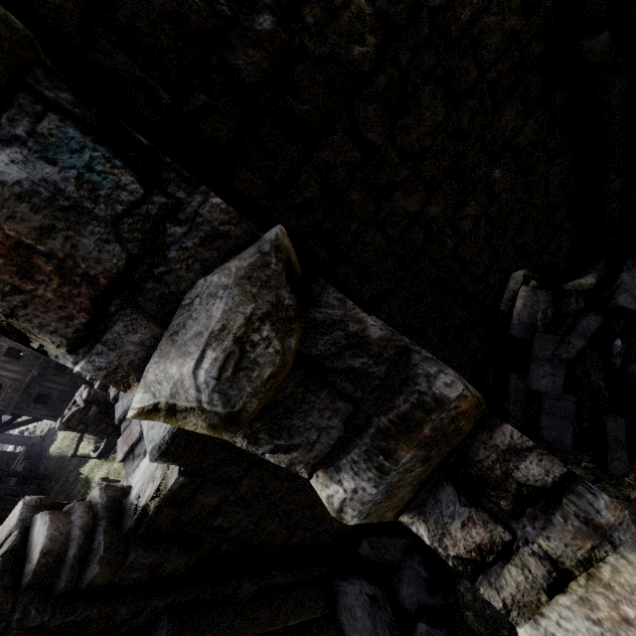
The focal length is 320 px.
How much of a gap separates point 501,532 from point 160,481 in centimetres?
338

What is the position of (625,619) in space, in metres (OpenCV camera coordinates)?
(1.25, 1.23, 1.30)

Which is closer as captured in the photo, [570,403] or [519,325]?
[570,403]

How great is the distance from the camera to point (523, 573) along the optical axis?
148 centimetres

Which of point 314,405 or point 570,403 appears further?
point 570,403

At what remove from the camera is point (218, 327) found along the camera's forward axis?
907 millimetres

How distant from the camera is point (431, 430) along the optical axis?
131 cm

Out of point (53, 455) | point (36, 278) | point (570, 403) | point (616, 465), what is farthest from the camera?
point (53, 455)

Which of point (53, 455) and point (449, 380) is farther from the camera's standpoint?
point (53, 455)

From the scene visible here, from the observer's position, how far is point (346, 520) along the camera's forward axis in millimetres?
1311

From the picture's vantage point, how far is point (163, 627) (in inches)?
152

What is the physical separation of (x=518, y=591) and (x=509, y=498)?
0.41m

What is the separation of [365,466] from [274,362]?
697 mm

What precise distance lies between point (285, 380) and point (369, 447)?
1.56ft

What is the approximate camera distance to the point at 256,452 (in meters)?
1.30

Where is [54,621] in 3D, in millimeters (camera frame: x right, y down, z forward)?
(-2567, 2954, 3094)

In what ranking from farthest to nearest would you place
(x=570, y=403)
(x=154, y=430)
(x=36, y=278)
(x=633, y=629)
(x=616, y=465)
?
(x=570, y=403) > (x=616, y=465) > (x=154, y=430) > (x=633, y=629) > (x=36, y=278)

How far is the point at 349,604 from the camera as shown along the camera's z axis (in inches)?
229

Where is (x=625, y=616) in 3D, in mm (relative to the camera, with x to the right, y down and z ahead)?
(1257, 1221, 1300)

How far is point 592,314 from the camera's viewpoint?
5.49 m

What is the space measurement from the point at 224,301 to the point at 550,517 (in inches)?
69.0

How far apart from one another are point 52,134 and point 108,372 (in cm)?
72

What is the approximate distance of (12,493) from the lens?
2042 cm
